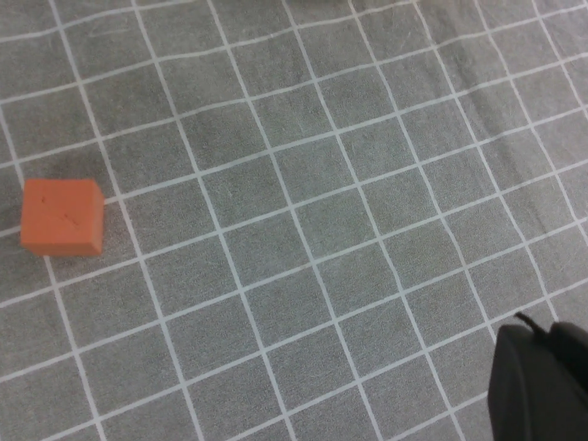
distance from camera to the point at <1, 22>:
14.0 inches.
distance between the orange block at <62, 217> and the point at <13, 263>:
1.8 inches.
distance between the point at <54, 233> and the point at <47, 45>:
5.3 inches.
